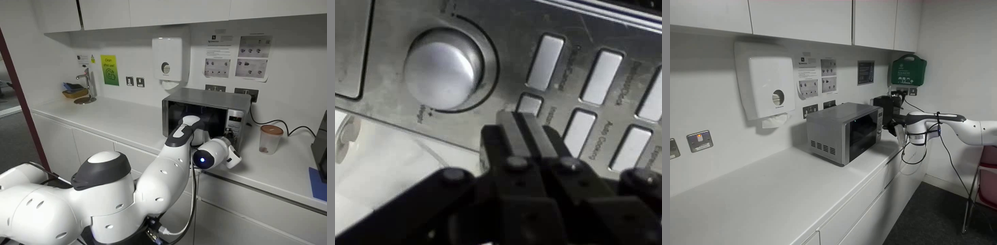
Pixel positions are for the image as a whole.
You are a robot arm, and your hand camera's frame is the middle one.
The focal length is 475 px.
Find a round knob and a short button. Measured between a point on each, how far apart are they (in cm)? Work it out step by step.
Round knob: at (442, 71), depth ≈ 18.0 cm
Short button: at (529, 104), depth ≈ 18.5 cm
Difference across the image ≈ 3.6 cm
Depth difference = 18.5 − 18.0 = 0.5 cm
Straight-line distance = √(difference across the image² + depth difference²) = √(3.6² + 0.5²) = 3.6 cm
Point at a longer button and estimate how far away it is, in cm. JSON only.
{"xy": [578, 133], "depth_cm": 18.5}
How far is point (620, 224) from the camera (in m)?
0.10
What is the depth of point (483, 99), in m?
0.19
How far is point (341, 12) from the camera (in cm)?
19.2
